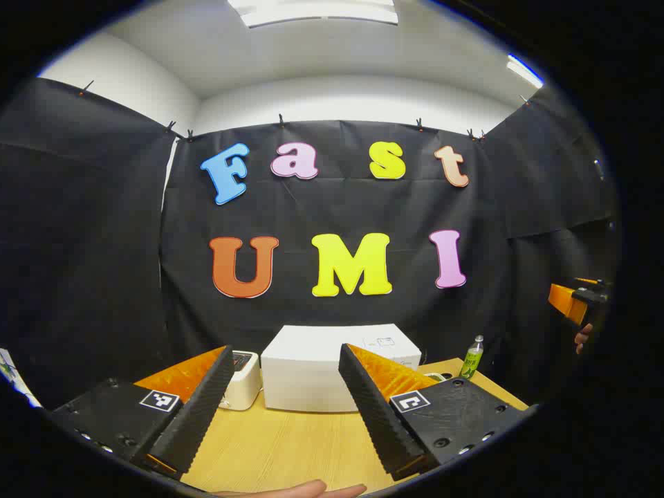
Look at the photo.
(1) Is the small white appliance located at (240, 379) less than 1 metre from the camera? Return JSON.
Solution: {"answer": true}
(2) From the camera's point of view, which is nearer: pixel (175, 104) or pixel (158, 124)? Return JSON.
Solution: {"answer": "pixel (158, 124)"}
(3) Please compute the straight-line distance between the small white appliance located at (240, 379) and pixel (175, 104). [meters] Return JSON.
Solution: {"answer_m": 2.165}
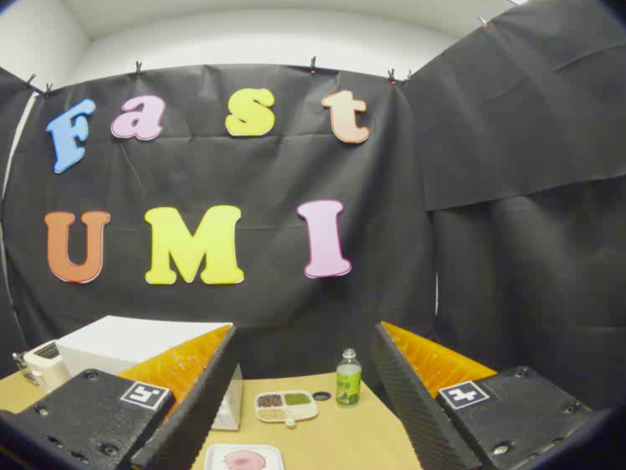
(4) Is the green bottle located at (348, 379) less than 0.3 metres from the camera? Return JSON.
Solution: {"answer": false}
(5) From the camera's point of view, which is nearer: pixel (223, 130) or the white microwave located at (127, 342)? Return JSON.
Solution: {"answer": "white microwave located at (127, 342)"}
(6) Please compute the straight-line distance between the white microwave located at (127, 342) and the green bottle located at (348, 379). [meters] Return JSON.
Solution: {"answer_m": 0.531}
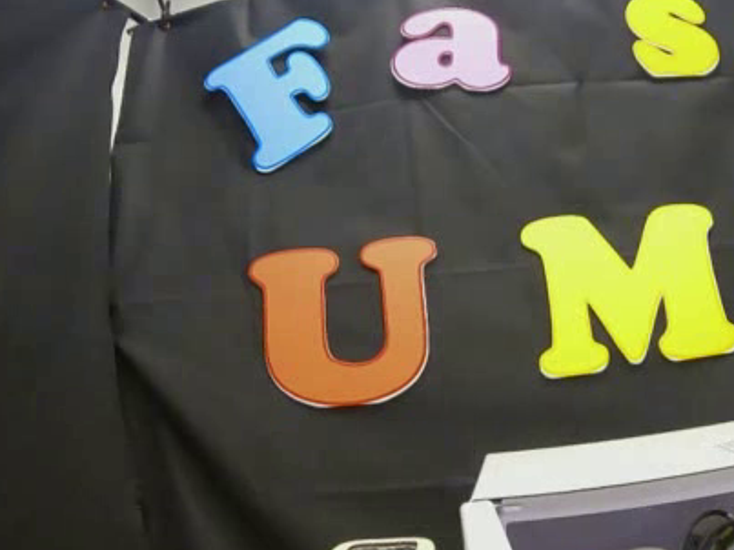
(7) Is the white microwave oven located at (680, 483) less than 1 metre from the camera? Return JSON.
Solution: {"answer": true}
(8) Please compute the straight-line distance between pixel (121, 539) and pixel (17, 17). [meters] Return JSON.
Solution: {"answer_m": 1.057}
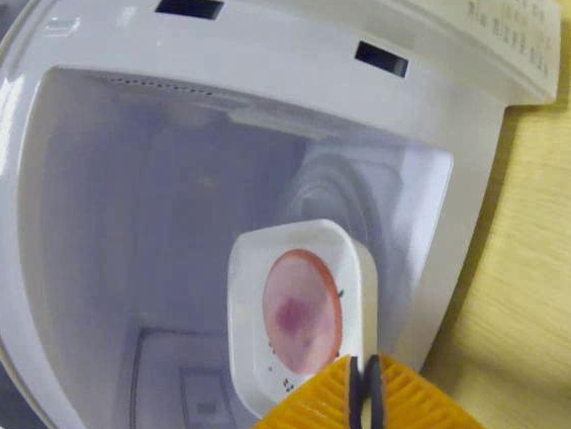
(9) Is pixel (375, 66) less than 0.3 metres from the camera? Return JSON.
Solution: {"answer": true}
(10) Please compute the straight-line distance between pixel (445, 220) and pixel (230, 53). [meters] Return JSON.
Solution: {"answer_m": 0.122}
